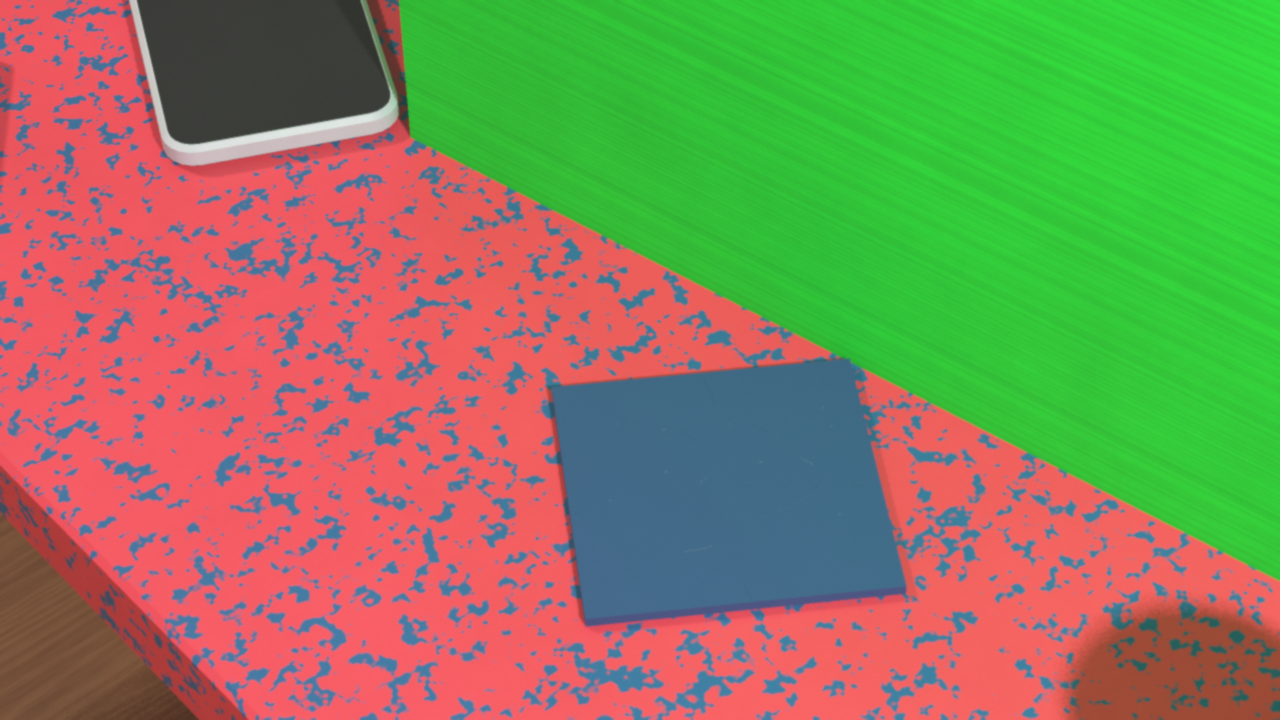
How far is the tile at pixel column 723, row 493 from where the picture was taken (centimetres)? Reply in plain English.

The distance from the camera to the tile at pixel column 723, row 493 is 75.4cm.

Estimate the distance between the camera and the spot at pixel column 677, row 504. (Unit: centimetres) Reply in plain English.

Looking through the camera, the spot at pixel column 677, row 504 is about 75.1cm away.

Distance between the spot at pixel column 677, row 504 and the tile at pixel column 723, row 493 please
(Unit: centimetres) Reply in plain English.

The vector from the spot at pixel column 677, row 504 to the tile at pixel column 723, row 493 has a length of 1.3cm.

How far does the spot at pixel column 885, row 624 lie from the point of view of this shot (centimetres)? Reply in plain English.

Along the camera's viewing axis, the spot at pixel column 885, row 624 is 72.6cm out.

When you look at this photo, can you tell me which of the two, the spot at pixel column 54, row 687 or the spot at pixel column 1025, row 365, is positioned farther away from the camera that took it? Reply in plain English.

Of the spot at pixel column 54, row 687 and the spot at pixel column 1025, row 365, the more remote from the camera is the spot at pixel column 54, row 687.

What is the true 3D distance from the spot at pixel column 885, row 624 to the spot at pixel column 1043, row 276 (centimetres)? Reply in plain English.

The real-world distance between the spot at pixel column 885, row 624 and the spot at pixel column 1043, row 276 is approximately 9.7cm.

